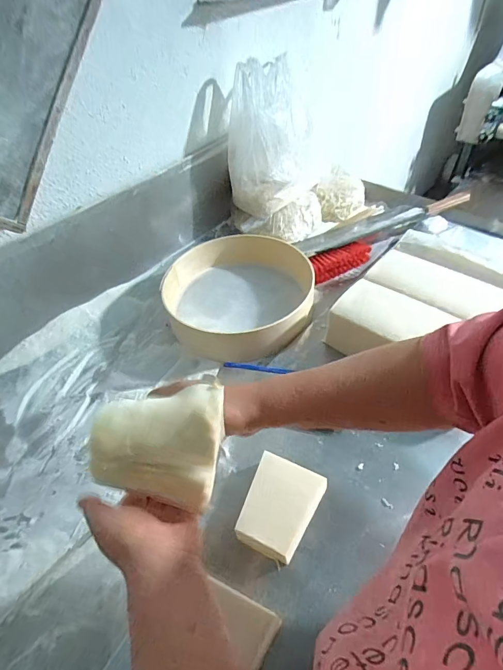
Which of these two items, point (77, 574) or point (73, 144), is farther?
point (73, 144)

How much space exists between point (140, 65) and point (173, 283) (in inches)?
15.55

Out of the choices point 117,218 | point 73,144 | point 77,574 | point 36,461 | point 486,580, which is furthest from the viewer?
point 117,218

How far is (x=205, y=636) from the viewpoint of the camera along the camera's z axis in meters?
0.27

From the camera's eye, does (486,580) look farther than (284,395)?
No

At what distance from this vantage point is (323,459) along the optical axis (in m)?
0.55

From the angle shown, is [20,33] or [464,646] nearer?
[464,646]

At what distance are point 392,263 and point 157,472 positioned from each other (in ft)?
1.78

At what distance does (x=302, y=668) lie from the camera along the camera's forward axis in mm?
407

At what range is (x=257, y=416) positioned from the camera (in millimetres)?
359

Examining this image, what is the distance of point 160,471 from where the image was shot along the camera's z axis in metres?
0.33

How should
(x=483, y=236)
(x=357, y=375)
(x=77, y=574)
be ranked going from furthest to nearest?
(x=483, y=236) → (x=77, y=574) → (x=357, y=375)

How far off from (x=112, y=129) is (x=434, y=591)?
0.80m

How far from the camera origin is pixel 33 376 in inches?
27.89

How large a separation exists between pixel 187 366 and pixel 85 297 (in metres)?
0.30

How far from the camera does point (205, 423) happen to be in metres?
0.33

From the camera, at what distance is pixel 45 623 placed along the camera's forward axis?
43.7 cm

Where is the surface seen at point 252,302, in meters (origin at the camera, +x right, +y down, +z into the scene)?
(0.003, -0.067, 0.810)

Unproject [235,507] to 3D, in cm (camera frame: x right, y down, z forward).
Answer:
(-2.1, 22.7, 51.5)

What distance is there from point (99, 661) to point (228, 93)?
983 millimetres

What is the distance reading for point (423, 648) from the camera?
0.20 m

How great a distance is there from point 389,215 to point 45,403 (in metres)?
0.86

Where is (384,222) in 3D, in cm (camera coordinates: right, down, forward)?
(30.3, -25.5, 88.8)
